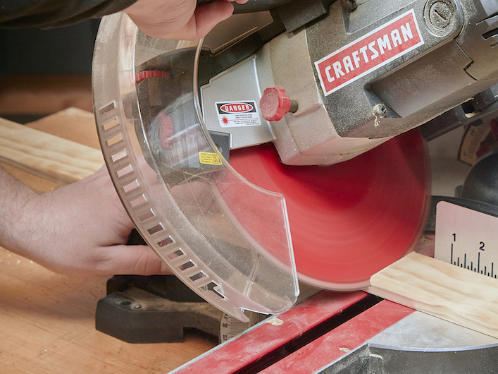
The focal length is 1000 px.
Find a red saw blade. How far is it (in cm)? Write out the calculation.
Pixel: (347, 208)
Endpoints: (234, 169), (427, 212)
Span in the image = sqrt((427 - 234)^2 + (212 - 169)^2) = 198 px
True span: about 18.8 cm
Distance = focal length * true span / span in the image = 1000 * 18.8 / 198 = 94.9 cm
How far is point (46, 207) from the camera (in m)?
0.999
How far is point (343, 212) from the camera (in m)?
0.947
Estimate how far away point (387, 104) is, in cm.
85.0
